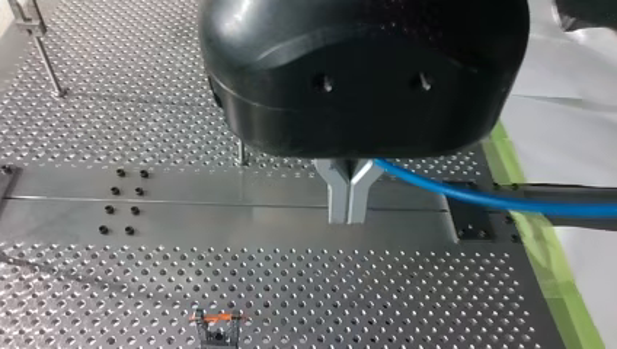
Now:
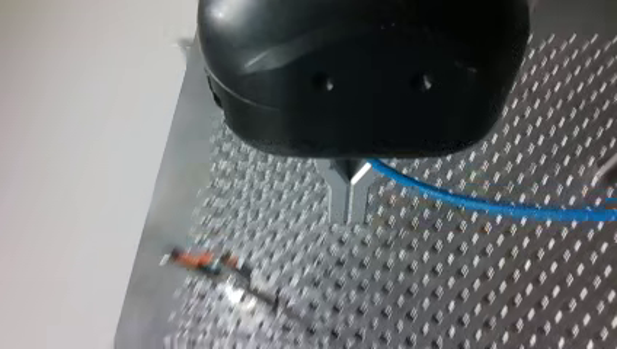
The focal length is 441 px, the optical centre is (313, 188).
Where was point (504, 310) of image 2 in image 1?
out of view
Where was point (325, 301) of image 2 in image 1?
out of view
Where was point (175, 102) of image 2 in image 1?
out of view
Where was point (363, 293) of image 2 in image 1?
out of view
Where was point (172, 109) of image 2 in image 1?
out of view
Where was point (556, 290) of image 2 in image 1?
out of view
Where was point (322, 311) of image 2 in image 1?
out of view
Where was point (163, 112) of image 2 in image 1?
out of view
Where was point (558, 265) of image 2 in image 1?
out of view
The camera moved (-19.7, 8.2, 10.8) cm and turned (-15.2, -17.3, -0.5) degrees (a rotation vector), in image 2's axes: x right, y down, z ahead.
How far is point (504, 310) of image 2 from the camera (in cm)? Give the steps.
Same point in image 1: out of view, so can't triangulate
Depth ≈ 35.0 cm
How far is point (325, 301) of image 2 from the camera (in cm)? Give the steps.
Same point in image 1: out of view, so can't triangulate
Depth ≈ 37.3 cm
